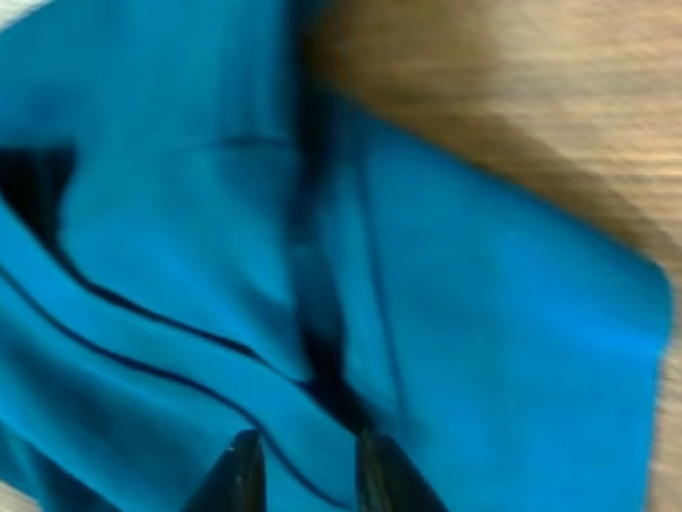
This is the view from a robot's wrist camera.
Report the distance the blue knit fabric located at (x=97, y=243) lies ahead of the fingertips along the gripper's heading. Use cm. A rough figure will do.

around 8 cm

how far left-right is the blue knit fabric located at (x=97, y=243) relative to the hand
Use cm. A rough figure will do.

left: 6 cm

